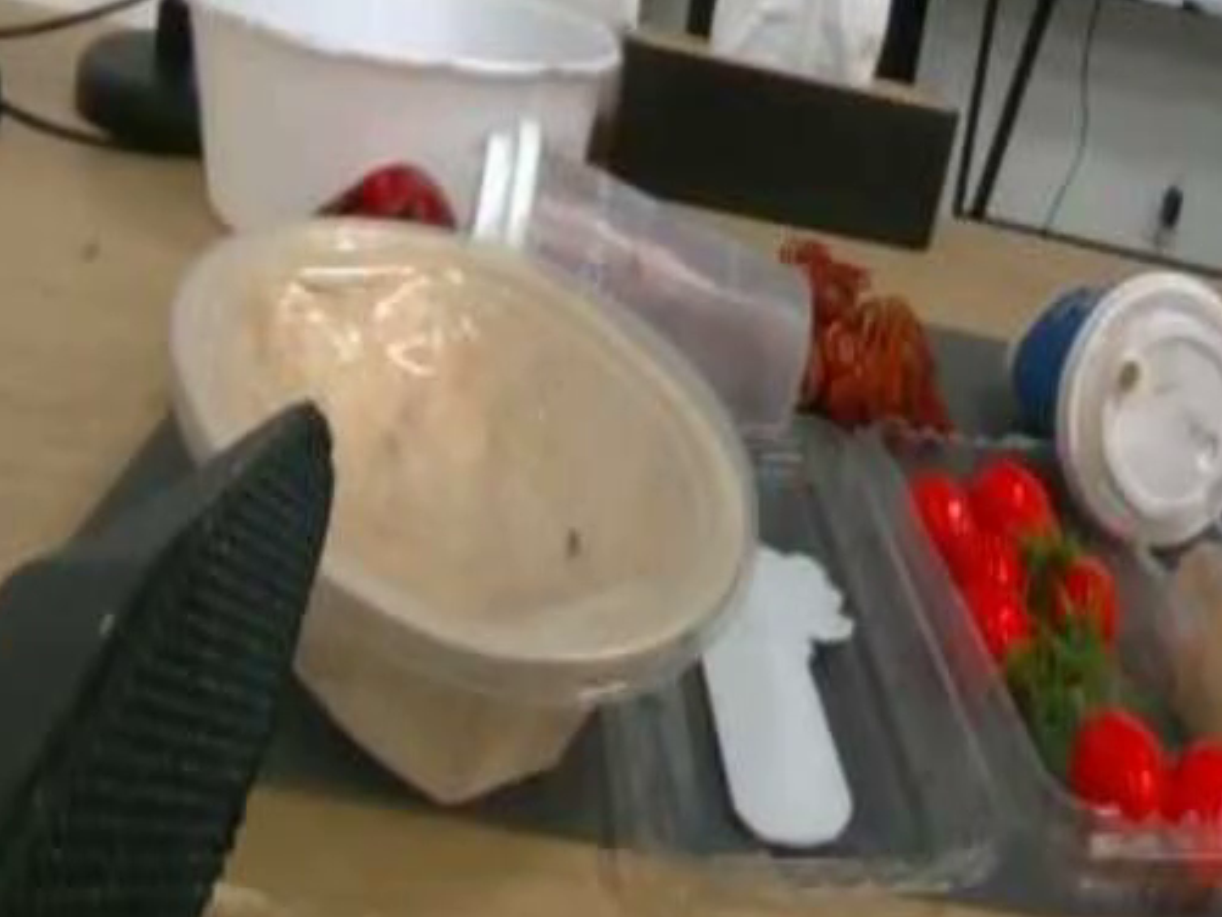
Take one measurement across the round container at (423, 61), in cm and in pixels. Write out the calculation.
True span ≈ 21.1 cm
Edge pixels: (201, 92), (612, 36)
Apparent span = √((612 − 201)² + (92 − 36)²) = 415 px
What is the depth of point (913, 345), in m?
0.546
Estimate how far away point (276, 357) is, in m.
0.353
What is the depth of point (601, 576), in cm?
31.0
